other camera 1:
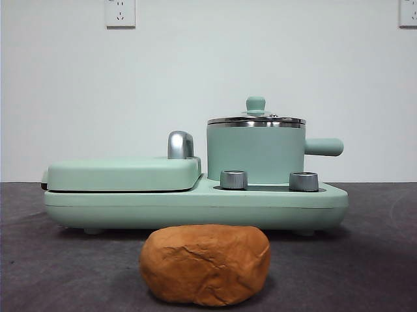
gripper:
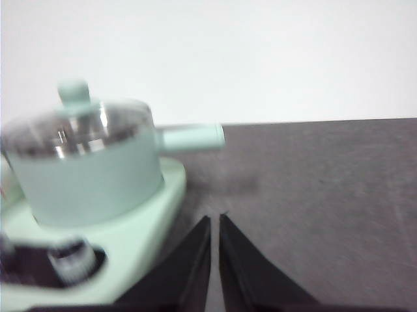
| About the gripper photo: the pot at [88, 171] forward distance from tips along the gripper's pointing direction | 6.1 in |
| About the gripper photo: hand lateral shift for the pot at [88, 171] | 4.8 in to the left |
